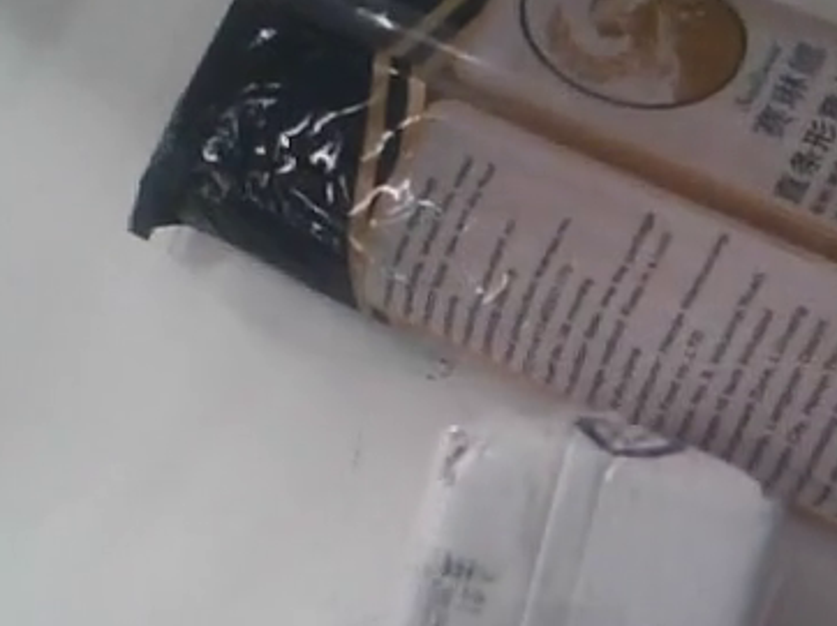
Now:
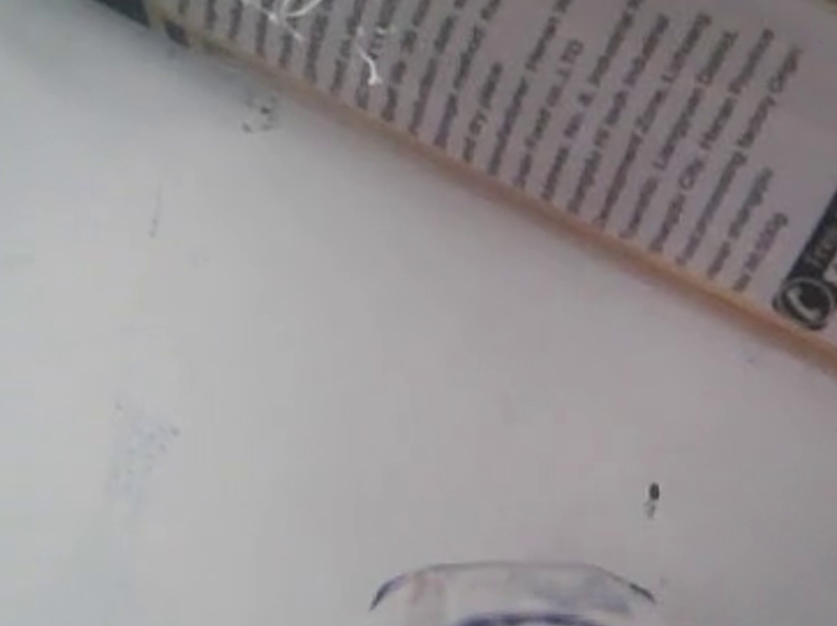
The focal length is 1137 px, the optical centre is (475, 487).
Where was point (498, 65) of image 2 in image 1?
[637, 349]
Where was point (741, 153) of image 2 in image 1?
[836, 417]
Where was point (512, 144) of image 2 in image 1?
[649, 407]
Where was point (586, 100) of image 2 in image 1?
[708, 375]
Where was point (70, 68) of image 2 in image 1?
[288, 332]
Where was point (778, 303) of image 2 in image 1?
out of view
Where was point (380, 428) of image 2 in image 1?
hidden
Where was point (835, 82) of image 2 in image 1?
out of view
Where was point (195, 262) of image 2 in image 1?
[389, 485]
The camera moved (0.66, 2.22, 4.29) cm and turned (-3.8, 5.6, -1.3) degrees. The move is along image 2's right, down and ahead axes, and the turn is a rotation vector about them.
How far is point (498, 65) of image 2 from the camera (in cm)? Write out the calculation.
Same point in image 1: (637, 349)
Lens distortion: small
With the camera's turn undone = (637, 349) rotated by (3.8, -5.6, 1.3) degrees = (530, 276)
Parallax in y = 276 - 65 = 211 px
Pixels from centre = 276 - 487 = -211 px
Depth = (focal length · move down - pixels from centre · move ahead) / parallax = (1137 · 2.22 - (-211) · 4.29) / 211 = (2524.14 - (-905.19)) / 211 = 3429.33 / 211 = 16.3 cm
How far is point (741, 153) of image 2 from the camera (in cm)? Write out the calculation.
Same point in image 1: (836, 417)
Lens distortion: small
With the camera's turn undone = (836, 417) rotated by (3.8, -5.6, 1.3) degrees = (721, 350)
Parallax in y = 350 - 153 = 197 px
Pixels from centre = 350 - 487 = -137 px
Depth = (focal length · move down - pixels from centre · move ahead) / parallax = (1137 · 2.22 - (-137) · 4.29) / 197 = (2524.14 - (-587.73)) / 197 = 3111.87 / 197 = 15.8 cm
